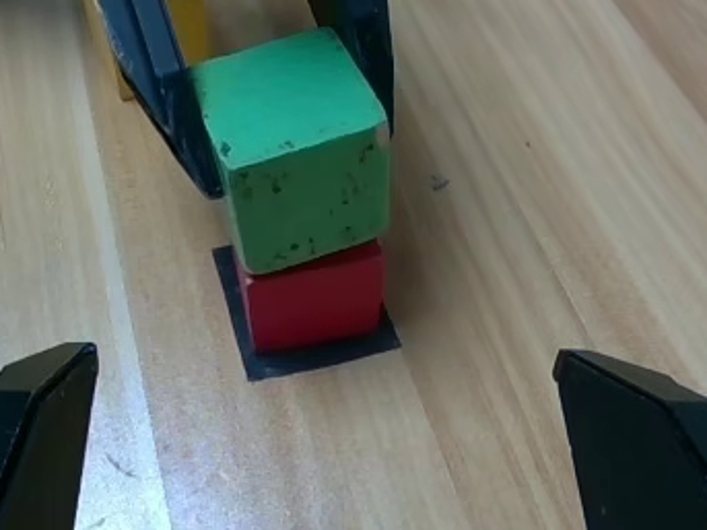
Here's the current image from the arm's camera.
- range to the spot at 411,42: 34.6 cm.
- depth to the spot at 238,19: 35.3 cm.
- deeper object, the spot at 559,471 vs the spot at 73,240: The spot at 73,240.
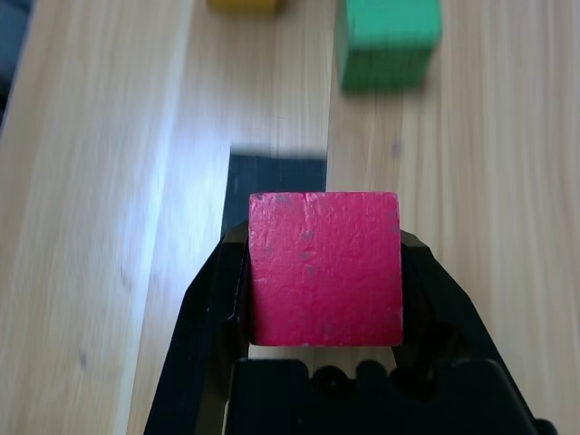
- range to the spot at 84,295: 16.4 cm.
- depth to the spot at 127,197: 18.2 cm.
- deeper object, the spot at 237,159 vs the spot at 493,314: The spot at 237,159.
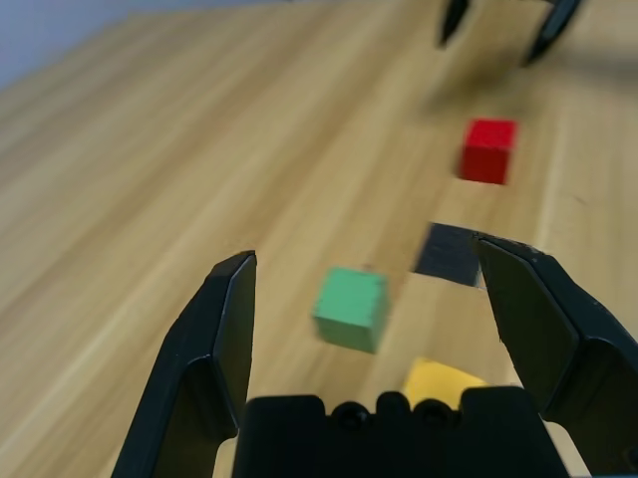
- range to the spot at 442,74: 47.3 cm.
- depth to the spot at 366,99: 47.0 cm.
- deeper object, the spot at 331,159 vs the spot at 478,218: The spot at 331,159.
